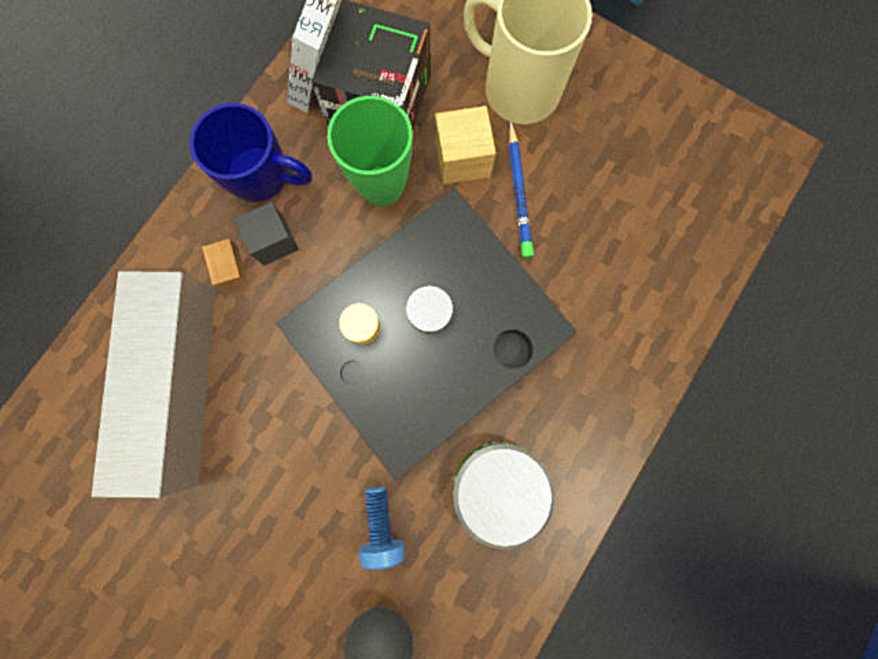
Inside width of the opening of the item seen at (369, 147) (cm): 6
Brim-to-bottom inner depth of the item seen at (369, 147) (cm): 9
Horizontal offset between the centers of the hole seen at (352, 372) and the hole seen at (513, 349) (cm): 14
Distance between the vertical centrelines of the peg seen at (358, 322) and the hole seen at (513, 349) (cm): 14
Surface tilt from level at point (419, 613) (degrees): 0
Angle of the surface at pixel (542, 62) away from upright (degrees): 0
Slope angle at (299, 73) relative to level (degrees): 90
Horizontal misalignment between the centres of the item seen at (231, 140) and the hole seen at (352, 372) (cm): 22
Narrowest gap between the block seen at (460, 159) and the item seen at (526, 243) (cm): 2
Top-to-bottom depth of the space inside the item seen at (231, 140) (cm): 6
